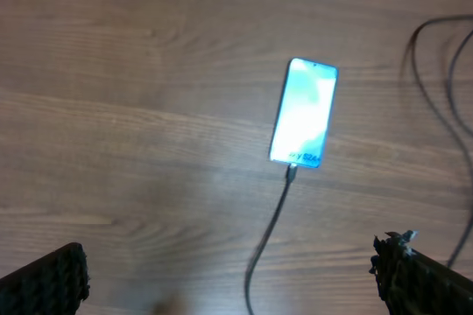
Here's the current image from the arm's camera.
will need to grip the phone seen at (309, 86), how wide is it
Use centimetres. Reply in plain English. Something like 7.5 centimeters.
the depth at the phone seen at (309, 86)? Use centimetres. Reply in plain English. Estimated at 42.4 centimeters.
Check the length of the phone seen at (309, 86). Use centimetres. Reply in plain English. Somewhere around 15.5 centimeters.
